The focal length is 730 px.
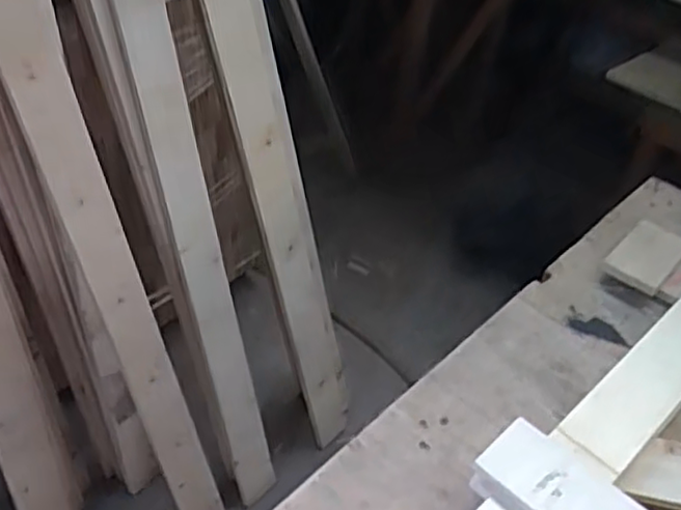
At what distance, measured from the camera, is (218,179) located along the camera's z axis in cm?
140.5

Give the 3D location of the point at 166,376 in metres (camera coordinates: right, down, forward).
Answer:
(-0.254, 0.178, 1.080)

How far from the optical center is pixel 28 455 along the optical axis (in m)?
1.170

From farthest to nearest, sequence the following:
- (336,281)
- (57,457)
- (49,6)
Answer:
(336,281) → (57,457) → (49,6)

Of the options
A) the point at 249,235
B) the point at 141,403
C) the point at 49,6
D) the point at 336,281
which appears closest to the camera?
the point at 49,6

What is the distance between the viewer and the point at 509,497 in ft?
2.037

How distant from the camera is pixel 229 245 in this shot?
5.002ft

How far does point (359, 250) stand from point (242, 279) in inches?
11.92

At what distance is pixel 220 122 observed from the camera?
132.8 cm

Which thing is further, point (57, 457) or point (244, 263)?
point (244, 263)

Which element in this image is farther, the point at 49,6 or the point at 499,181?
the point at 499,181

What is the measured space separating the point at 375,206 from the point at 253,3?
82.1 cm

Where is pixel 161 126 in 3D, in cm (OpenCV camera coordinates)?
(-24.0, -17.2, 99.2)

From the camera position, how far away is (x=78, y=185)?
929 mm

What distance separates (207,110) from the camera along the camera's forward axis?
1301 mm

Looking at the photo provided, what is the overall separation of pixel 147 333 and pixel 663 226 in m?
0.726

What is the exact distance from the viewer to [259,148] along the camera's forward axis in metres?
1.091

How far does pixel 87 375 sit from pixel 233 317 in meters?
0.242

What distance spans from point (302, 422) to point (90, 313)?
0.567 metres

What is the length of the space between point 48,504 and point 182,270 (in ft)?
1.531

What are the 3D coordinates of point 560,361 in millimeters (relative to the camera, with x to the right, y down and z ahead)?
(241, 117, 795)

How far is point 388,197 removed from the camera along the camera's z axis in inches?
74.26

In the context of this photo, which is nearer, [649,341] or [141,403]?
[649,341]
